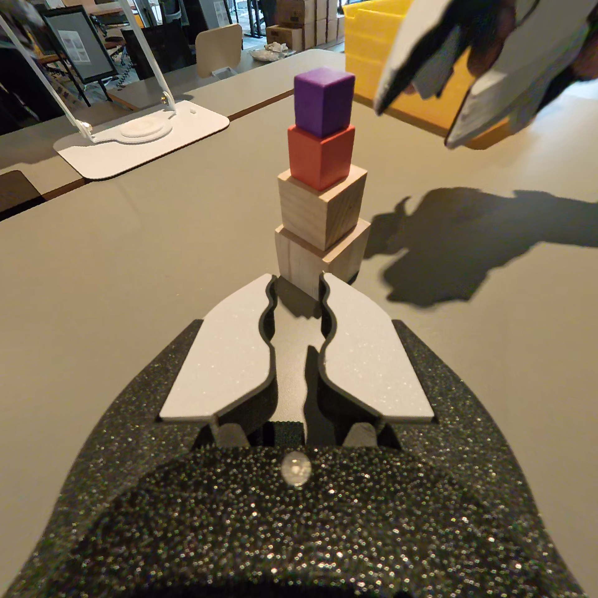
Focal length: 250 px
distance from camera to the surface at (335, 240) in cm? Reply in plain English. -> Its depth is about 16.6 centimeters.
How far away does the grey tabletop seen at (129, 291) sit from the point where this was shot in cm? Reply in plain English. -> Approximately 21.7 centimeters.
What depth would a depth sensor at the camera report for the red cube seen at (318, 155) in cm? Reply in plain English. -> It's roughly 12.3 centimeters from the lens.
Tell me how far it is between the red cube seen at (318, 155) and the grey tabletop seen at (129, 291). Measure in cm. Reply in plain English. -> Somewhere around 19.3 centimeters.
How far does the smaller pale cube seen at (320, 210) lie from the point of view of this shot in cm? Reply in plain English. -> Depth: 14.1 centimeters.
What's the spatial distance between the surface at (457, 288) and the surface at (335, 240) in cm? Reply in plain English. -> That's roughly 11.8 centimeters.
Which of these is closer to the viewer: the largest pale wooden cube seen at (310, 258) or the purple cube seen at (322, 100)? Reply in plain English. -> I'd say the purple cube.
